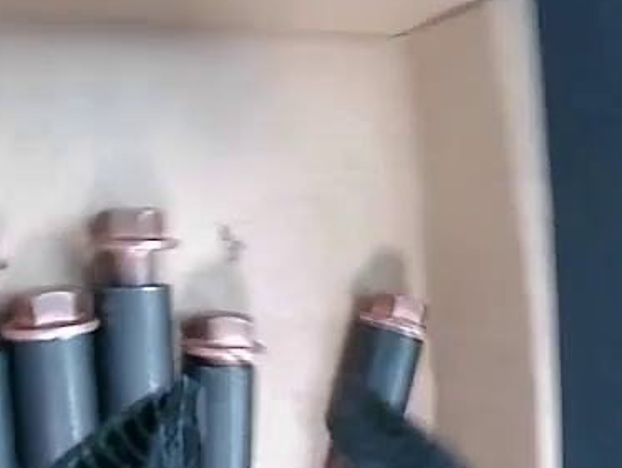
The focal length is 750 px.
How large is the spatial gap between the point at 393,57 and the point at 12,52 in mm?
120

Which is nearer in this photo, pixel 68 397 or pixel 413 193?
pixel 68 397

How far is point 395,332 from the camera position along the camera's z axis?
0.773 ft

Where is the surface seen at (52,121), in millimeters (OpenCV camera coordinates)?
(-66, -29, 190)

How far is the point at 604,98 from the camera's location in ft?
1.056

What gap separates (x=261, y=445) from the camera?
0.219 meters

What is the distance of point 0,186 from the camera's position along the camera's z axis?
0.597 ft

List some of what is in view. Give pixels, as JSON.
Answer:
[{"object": "cardboard box", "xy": [470, 228]}]

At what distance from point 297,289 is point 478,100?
0.257ft

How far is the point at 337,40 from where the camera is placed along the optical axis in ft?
0.785

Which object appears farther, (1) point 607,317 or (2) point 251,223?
(1) point 607,317

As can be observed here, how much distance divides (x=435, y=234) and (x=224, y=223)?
2.91 inches

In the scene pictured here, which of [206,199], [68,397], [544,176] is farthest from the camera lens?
[544,176]

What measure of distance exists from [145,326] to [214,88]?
7.4 centimetres

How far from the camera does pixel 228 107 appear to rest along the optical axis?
21.9 centimetres

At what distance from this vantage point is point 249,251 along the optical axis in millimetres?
221

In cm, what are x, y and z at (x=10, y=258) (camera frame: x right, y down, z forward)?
(-7.5, 0.6, 18.2)

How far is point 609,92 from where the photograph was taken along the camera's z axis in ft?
1.062
